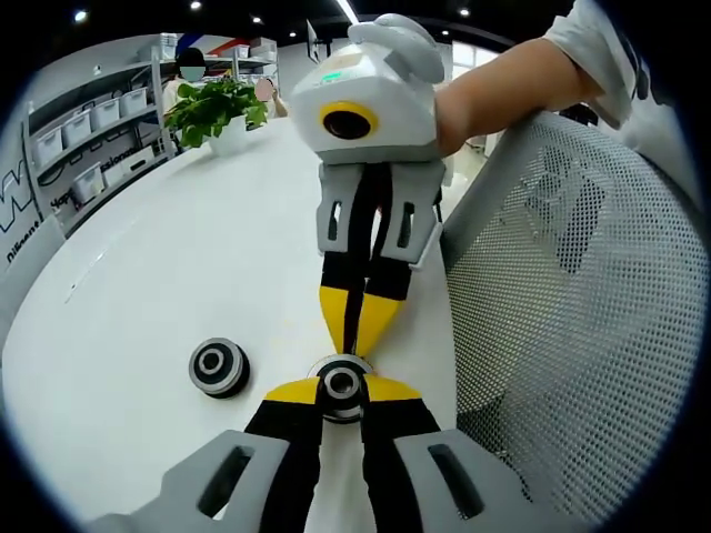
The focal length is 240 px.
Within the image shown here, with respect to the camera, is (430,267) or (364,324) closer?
(364,324)

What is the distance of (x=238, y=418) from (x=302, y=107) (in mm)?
180

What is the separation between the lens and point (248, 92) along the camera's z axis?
0.527m

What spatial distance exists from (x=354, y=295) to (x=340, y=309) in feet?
0.039

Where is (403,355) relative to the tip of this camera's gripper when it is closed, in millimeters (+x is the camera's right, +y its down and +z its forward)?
(32, 0, 38)

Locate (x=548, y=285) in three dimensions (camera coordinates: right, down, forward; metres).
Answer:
(0.145, 0.011, 0.130)

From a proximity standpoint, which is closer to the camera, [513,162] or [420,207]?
[420,207]

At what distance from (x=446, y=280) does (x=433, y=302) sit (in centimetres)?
3.2

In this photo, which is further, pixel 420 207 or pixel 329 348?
pixel 329 348

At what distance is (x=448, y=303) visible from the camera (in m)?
0.186

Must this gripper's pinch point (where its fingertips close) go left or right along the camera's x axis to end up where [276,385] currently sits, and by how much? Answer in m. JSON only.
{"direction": "left", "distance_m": 0.053}

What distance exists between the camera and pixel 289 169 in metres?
0.439

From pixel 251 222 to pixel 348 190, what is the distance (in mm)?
192

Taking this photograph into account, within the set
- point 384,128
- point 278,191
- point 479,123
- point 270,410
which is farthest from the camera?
point 278,191

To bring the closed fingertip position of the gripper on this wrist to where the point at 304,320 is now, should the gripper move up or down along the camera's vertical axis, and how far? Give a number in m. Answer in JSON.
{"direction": "up", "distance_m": 0.021}

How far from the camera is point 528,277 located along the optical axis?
0.491ft

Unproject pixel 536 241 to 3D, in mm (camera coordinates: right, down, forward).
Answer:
(151, -25, 150)

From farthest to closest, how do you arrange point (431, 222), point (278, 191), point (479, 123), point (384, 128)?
point (278, 191)
point (479, 123)
point (431, 222)
point (384, 128)

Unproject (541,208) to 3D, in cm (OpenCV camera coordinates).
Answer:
(16.1, -5.4, 14.7)

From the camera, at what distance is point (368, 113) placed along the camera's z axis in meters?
0.088

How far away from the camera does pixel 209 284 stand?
0.204 m

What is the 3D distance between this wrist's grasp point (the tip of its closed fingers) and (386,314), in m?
0.041

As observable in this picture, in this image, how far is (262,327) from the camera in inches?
6.72

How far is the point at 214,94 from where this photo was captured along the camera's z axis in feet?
1.535

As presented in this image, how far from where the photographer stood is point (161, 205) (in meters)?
0.380

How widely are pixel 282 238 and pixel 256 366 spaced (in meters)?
0.153

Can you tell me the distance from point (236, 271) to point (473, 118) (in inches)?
10.67
